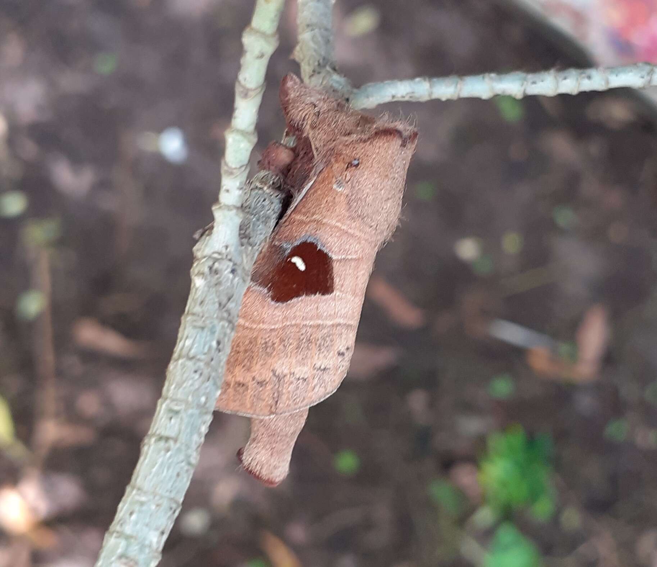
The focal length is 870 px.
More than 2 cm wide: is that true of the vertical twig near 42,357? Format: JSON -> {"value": false}
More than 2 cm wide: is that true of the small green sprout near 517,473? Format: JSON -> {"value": true}
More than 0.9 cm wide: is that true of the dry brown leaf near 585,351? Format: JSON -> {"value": true}
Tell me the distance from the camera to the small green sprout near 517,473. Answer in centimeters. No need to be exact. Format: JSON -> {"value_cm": 37}
